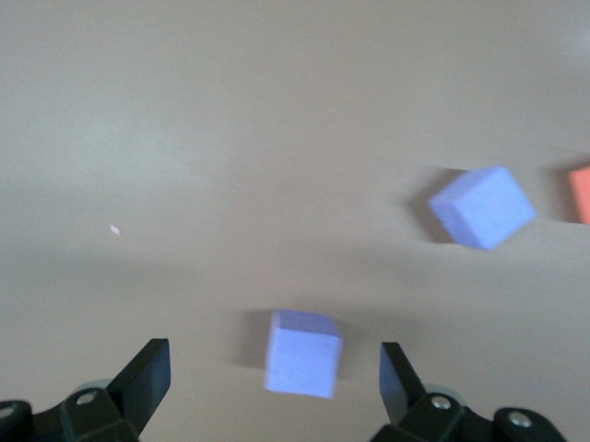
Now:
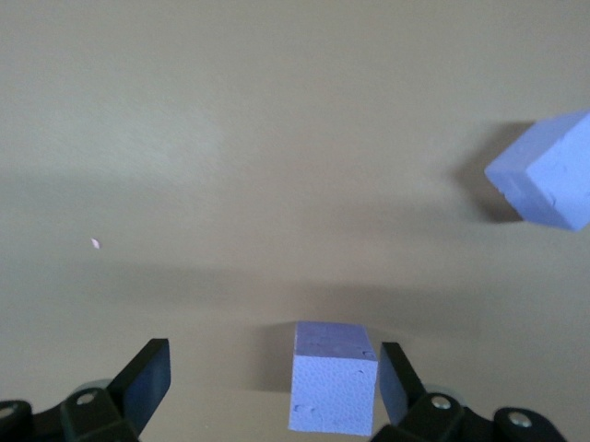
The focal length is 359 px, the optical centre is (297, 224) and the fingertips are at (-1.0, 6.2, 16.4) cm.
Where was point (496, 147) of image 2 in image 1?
[438, 186]
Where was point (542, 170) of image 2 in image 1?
[467, 205]
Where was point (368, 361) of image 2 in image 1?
[334, 337]
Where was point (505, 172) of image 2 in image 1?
[443, 204]
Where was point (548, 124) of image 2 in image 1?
[474, 173]
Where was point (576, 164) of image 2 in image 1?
[489, 203]
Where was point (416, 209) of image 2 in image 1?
[376, 226]
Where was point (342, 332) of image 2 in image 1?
[313, 319]
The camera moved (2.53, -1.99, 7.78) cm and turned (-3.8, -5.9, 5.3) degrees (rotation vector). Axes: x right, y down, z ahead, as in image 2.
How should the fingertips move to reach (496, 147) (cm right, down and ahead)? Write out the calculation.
Match in image 1: (438, 186)
Lens distortion: small, but there's too little parallax to triangulate reliably
Estimated depth ≈ 29.1 cm
Right of the camera ≈ 16.3 cm
Down from the camera ≈ -6.3 cm
Offset = (right, down, depth) − fingertips = (16.3, -6.3, 29.1) − (-1.0, 6.2, 16.4) = (17.3, -12.5, 12.7) cm
Between the fingers? no
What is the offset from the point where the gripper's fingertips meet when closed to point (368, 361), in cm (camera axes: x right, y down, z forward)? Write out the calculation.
Match in image 1: (334, 337)
Lens distortion: small
Corrected for the turn = (334, 337) rotated by (3.8, 5.9, -5.3) degrees = (380, 307)
Shift in y = 307 − 361 = -54 px
Pixels from centre = 307 − 224 = 83 px
Depth = (focal length × move down − pixels from centre × move ahead) / shift = (359 × (-1.99) − 83 × 7.78) / (-54) = (-714.41 − 645.74) / (-54) = -1360.15 / (-54) = 25.2 cm
Right of the camera = (x − centre x) × depth / focal length = (368 − 297) × 25.2 / 359 = 5.0 cm
Down from the camera = (y − centre y) × depth / focal length = (361 − 224) × 25.2 / 359 = 9.6 cm
Offset = (right, down, depth) − fingertips = (5.0, 9.6, 25.2) − (-1.0, 6.2, 16.4) = (6.0, 3.4, 8.8) cm
Between the fingers? no
